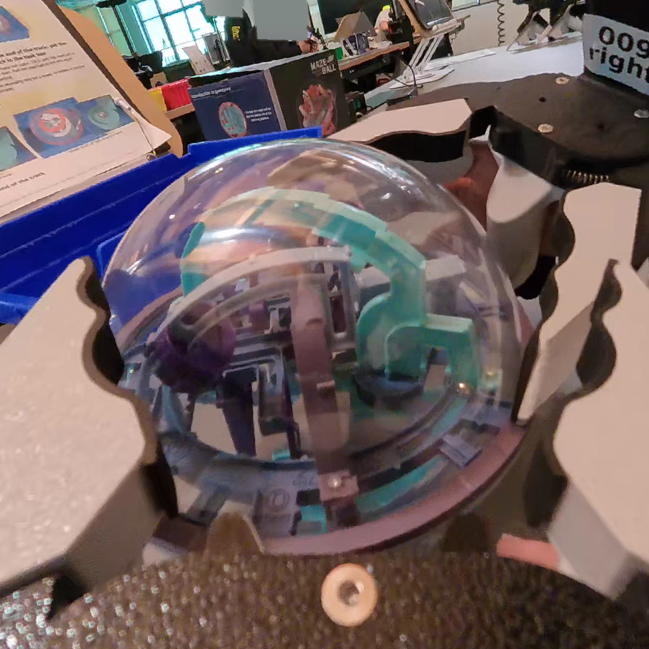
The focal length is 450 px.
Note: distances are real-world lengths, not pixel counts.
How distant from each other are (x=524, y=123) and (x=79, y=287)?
0.591ft

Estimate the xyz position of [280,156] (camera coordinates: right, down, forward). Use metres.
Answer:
(-0.014, -0.057, 0.147)

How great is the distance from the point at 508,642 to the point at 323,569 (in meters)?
0.021

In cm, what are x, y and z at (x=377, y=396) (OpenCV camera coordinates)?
(1.6, 2.0, 12.9)

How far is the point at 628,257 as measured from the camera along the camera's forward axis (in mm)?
143

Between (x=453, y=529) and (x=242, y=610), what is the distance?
0.097 ft

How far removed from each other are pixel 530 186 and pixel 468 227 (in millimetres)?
68

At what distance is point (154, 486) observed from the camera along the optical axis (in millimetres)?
73

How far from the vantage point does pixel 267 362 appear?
5.02 inches

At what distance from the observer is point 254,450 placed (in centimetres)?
13.1

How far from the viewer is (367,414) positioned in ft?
0.422

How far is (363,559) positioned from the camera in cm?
5.9

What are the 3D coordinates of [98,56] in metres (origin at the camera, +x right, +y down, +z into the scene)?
(-0.283, -0.342, 0.561)

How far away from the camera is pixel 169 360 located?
0.430 feet

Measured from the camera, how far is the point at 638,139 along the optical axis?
167 millimetres

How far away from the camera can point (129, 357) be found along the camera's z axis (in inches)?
5.25

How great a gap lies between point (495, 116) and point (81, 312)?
0.196m
